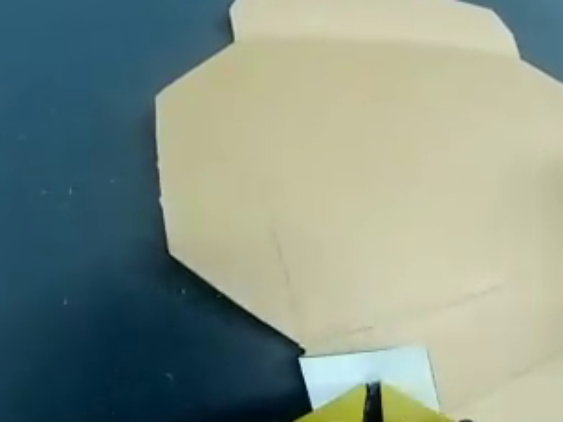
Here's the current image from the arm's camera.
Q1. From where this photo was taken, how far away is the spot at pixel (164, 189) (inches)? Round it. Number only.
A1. 5

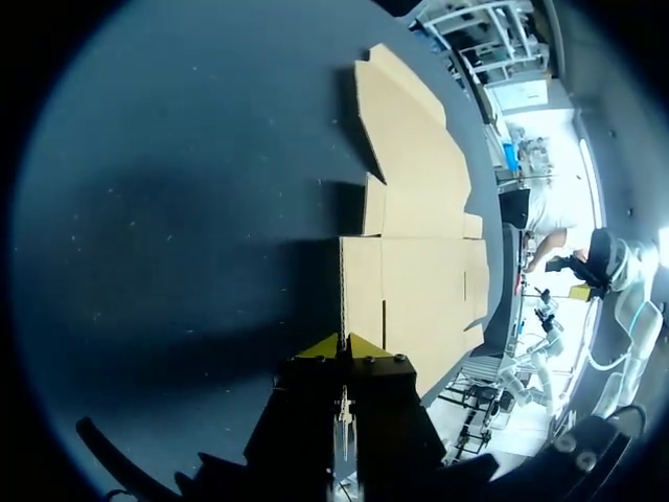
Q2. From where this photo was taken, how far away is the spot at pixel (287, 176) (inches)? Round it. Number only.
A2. 4

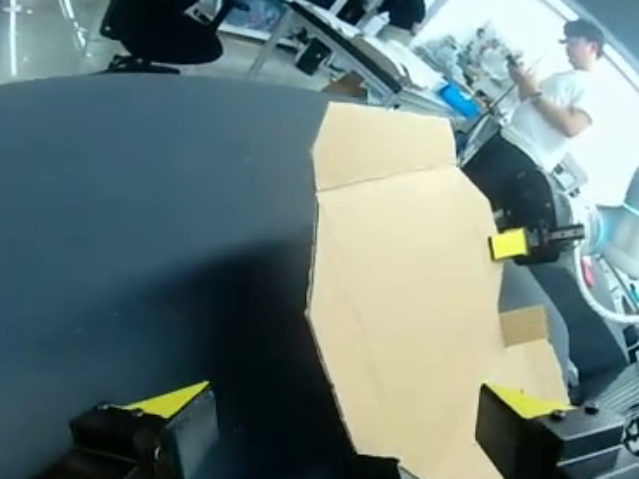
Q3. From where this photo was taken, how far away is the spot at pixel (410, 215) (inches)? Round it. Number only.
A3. 8

